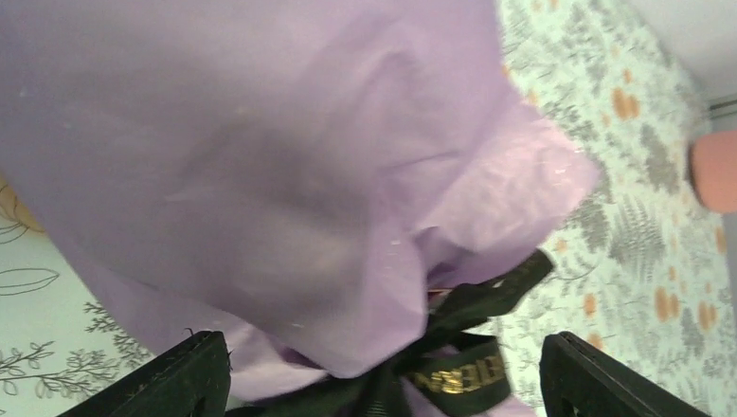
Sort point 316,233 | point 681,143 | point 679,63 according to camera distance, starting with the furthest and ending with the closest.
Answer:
point 679,63 > point 681,143 > point 316,233

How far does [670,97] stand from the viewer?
0.584m

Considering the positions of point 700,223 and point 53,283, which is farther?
point 700,223

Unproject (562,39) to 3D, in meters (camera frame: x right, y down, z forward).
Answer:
(0.195, -0.170, 0.403)

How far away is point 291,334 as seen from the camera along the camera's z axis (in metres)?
0.115

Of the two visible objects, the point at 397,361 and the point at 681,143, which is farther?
the point at 681,143

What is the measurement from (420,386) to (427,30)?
125mm

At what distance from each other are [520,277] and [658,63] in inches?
22.09

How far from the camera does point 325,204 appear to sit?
98 mm

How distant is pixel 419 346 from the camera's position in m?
0.161

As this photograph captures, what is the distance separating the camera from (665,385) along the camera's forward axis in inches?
17.42

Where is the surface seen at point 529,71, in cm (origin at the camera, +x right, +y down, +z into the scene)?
(14.1, -12.0, 35.5)

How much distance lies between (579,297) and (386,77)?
336 millimetres

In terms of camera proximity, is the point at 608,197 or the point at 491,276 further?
the point at 608,197

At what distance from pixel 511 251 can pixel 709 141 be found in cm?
58.6

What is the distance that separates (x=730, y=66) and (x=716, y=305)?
1.259ft

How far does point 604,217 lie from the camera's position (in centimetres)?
40.6

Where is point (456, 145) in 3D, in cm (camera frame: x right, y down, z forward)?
(3.3, -2.3, 15.1)

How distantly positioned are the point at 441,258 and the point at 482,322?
1.44 inches

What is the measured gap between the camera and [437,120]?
0.132 m

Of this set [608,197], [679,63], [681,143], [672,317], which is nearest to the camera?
[608,197]

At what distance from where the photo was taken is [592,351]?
79 millimetres

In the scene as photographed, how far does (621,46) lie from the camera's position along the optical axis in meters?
0.495
